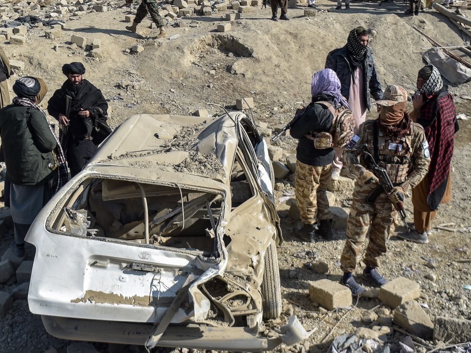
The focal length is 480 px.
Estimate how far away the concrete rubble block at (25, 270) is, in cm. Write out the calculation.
Edges: (25, 260), (21, 283)
Physical span ~ 21.7 cm
Span in pixels = sqrt((25 - 21)**2 + (283 - 260)**2) = 23 px
Depth = focal length * physical span / span in pixels = 480 * 21.7 / 23 = 452.9 cm
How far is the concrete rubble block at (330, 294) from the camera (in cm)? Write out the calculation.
Edges: (309, 294), (351, 294)
Physical span ~ 34.1 cm
Span in pixels = 351 - 309 = 42 px
Depth = focal length * physical span / span in pixels = 480 * 34.1 / 42 = 389.7 cm
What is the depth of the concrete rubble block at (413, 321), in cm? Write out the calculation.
Edges: (394, 309), (432, 336)
Physical span ~ 34.2 cm
Span in pixels = sqrt((432 - 394)**2 + (336 - 309)**2) = 47 px
Depth = focal length * physical span / span in pixels = 480 * 34.2 / 47 = 349.3 cm
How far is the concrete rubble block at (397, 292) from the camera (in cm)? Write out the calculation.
Edges: (379, 299), (418, 283)
Physical span ~ 33.9 cm
Span in pixels = sqrt((418 - 379)**2 + (299 - 283)**2) = 42 px
Depth = focal length * physical span / span in pixels = 480 * 33.9 / 42 = 387.4 cm
